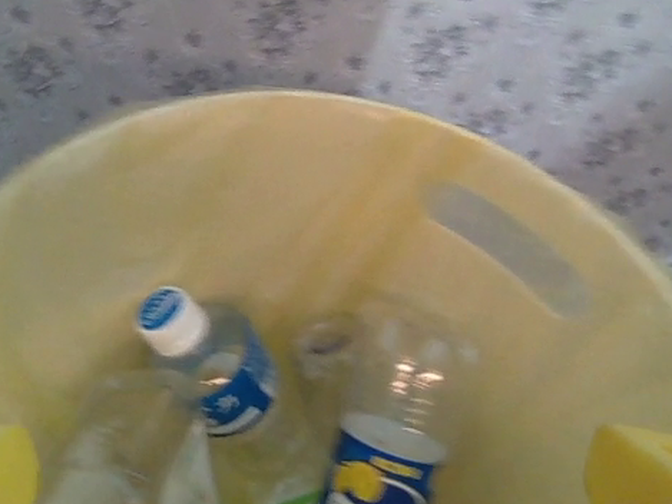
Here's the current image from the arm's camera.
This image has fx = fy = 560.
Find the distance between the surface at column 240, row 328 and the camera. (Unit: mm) Around 311 mm.
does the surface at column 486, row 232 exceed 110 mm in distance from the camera Yes.
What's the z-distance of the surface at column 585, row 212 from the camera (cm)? Around 22.8 cm.
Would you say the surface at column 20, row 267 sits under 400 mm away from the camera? Yes.
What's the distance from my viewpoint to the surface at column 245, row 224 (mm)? Around 277 mm.
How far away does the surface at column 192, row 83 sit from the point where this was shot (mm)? Around 415 mm.
